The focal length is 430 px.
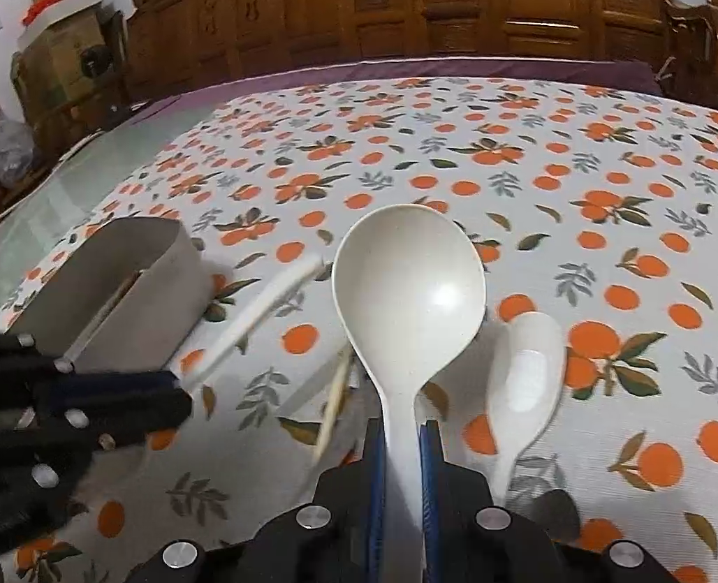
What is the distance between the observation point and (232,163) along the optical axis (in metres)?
0.462

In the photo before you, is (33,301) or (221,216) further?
(221,216)

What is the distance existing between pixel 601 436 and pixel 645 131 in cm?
34.8

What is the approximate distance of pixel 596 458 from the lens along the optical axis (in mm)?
149

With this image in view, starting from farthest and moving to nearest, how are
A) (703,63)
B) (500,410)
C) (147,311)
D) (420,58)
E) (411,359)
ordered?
1. (420,58)
2. (703,63)
3. (147,311)
4. (500,410)
5. (411,359)

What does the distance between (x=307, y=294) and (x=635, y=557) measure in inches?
9.00

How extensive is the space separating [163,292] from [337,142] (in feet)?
0.855

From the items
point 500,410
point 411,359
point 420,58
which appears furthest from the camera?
point 420,58

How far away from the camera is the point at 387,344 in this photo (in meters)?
0.140

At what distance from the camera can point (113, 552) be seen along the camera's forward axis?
0.532ft

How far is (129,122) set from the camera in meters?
1.458

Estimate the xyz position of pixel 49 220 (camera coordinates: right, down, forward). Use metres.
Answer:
(-0.516, -0.129, 0.572)

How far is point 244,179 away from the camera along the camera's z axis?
1.366ft

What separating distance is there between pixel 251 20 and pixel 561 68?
106.1 cm

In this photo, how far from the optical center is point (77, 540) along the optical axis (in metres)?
0.169

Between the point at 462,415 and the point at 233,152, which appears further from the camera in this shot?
the point at 233,152

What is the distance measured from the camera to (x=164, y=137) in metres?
0.652

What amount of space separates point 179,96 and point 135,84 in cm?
43.2

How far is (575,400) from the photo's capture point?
6.74 inches

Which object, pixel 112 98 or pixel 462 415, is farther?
pixel 112 98

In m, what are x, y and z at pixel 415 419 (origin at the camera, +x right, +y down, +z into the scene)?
(0.016, 0.038, 0.124)

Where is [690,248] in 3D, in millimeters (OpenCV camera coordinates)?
(213, -33, 219)

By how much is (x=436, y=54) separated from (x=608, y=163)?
3.138ft
